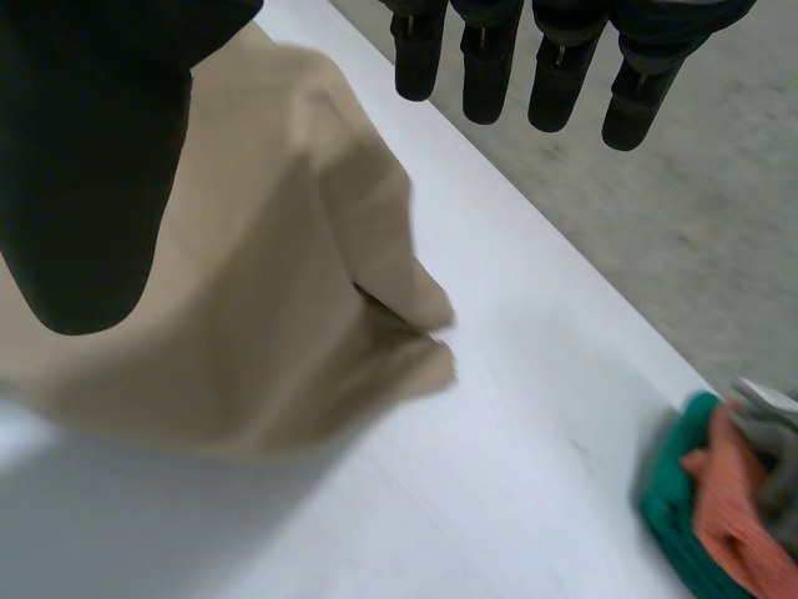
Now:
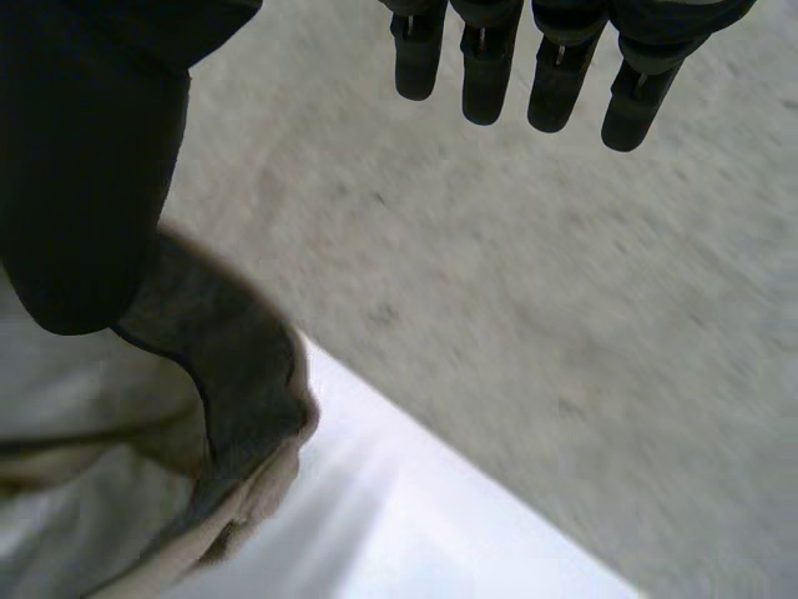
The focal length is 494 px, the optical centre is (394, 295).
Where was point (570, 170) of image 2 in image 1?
[746, 42]
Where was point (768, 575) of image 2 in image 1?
out of view
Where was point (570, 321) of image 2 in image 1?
[706, 174]
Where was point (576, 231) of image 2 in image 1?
[734, 99]
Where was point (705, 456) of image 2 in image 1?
[789, 294]
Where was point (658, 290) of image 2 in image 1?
[794, 157]
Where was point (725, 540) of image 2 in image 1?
[783, 356]
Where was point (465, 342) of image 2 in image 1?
[615, 180]
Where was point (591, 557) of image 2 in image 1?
[672, 348]
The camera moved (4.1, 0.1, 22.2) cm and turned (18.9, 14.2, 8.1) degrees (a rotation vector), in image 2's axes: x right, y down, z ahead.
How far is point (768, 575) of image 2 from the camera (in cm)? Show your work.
Match in image 1: out of view, so can't triangulate
Depth ≈ 48.6 cm
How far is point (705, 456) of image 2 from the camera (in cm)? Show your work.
Match in image 1: (789, 294)
Lens distortion: small
Without the rotation = (789, 294) rotated by (-18.9, -14.2, -8.1) degrees = (635, 408)
Shift in x = 635 − 705 = -70 px
Pixels from centre = 635 − 394 = 241 px
Depth = (focal length × move right − pixels from centre × move ahead) ÷ shift = (494 × 4.1 − 241 × 22.2) ÷ (-70) = (2025.4 − 5350.2) ÷ (-70) = -3324.8 ÷ (-70) = 47.5 cm
